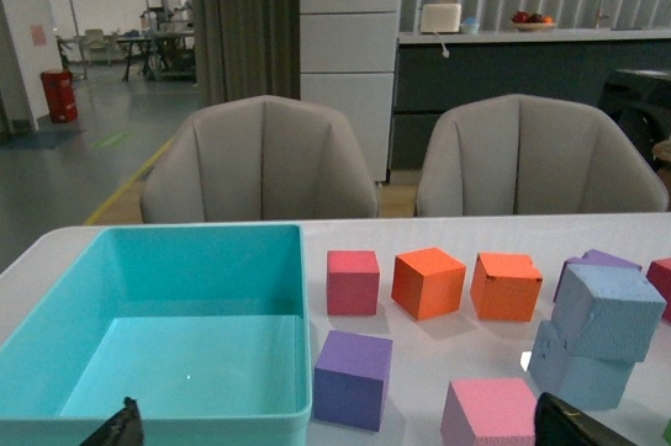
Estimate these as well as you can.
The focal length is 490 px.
Prompt: How far is the block near (490, 412) laterally from where the fingertips are (cm)? Tell me briefly.
Response: Roughly 14.6 cm right.

Prompt: Which direction, up or down in its own view, must the hand go to point right at the block near (490, 412)? Tell me briefly.
Response: The answer is down.

Prompt: how far do I still have to push forward to be even with the block near (490, 412)
(in cm) Tell me briefly.
Response: The block near (490, 412): 19.0 cm.

